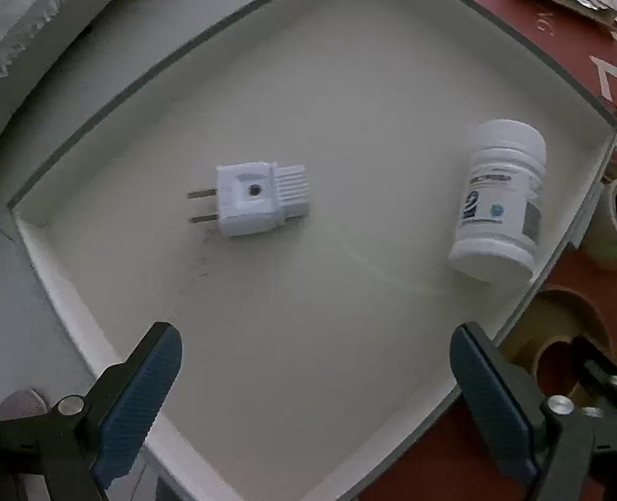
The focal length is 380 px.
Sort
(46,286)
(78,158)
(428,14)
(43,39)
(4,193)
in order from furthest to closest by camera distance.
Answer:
(4,193) > (43,39) > (428,14) > (78,158) > (46,286)

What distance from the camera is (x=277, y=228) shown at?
17.7 cm

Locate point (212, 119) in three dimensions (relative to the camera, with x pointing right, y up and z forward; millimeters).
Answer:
(-54, 72, 195)

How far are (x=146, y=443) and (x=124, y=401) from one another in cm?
7.3

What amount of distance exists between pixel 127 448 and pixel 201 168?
14.6 cm

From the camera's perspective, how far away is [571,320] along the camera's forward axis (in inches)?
6.19

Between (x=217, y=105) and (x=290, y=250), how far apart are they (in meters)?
0.096

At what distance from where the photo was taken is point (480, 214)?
145mm

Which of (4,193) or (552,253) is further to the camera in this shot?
(4,193)

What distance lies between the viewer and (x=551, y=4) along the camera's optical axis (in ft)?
0.776

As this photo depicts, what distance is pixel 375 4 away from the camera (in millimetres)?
220

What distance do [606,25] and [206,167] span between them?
367mm

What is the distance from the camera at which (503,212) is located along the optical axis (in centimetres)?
14.1

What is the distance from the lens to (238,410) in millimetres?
156

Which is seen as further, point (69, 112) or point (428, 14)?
point (69, 112)

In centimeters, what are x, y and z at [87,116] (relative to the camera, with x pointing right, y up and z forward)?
(-50.9, 29.7, 71.6)

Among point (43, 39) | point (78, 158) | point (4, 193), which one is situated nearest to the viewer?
point (78, 158)

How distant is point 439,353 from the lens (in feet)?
0.528

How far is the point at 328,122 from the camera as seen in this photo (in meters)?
0.193

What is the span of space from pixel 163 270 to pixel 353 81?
5.78 inches

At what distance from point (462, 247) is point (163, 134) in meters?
0.165

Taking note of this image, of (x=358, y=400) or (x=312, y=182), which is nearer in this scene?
(x=358, y=400)

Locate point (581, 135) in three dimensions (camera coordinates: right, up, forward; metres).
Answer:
(0.175, 0.071, 0.187)
